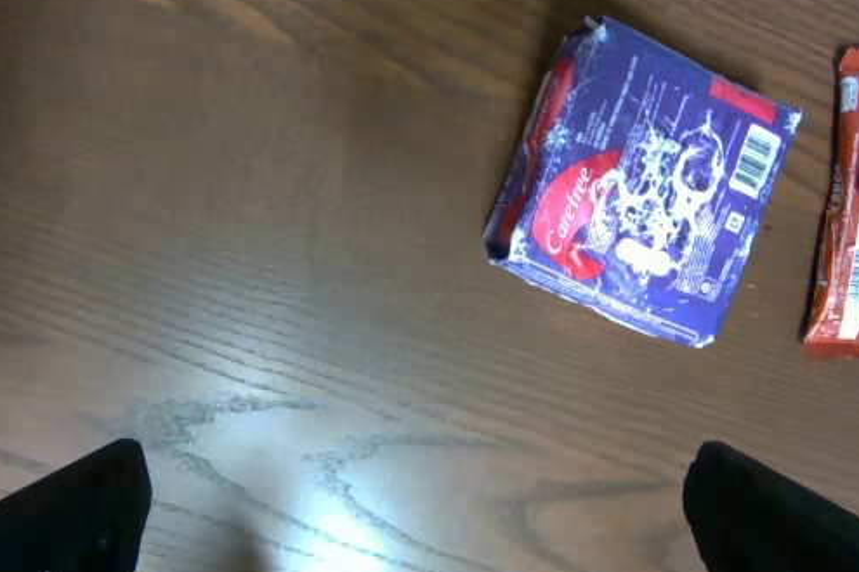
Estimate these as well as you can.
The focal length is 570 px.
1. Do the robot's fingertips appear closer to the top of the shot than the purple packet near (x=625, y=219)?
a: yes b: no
b
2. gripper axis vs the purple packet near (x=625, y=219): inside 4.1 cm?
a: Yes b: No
b
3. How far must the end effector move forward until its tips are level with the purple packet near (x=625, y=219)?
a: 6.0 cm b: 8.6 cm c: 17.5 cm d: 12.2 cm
c
